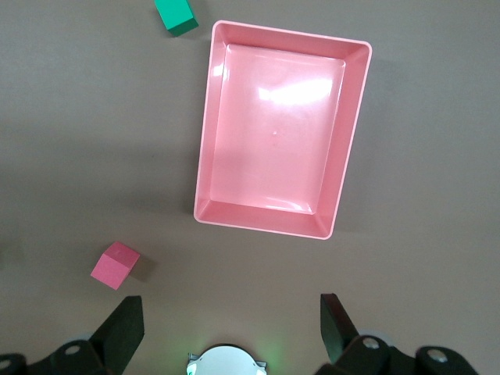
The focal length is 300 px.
Can you tell whether the pink cube @ (113, 267) is broader than 3 cm? Reply YES or NO.
YES
How much is the distance from the pink cube @ (113, 267) to the pink tray @ (285, 89)? Answer in a sentence.
The vector from the pink cube @ (113, 267) to the pink tray @ (285, 89) has a length of 48.2 cm.
